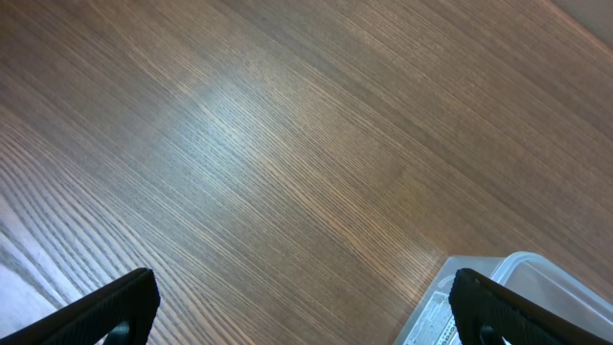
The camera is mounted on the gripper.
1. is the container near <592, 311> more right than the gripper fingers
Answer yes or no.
yes
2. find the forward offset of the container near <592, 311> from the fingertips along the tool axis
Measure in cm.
Around 14.0 centimeters to go.
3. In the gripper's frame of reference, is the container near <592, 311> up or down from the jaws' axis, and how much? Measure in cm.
It's 18.1 centimeters down.
